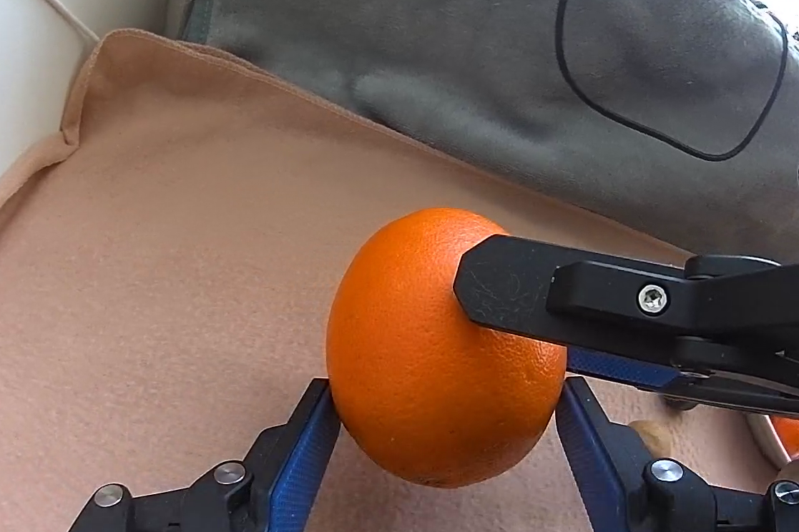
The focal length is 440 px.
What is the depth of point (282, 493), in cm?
7.0
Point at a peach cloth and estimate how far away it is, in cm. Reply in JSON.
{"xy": [129, 304], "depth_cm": 13.0}
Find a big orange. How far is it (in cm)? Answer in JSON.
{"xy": [448, 401], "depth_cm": 8.7}
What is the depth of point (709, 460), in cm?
20.5
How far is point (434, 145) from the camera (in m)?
0.25
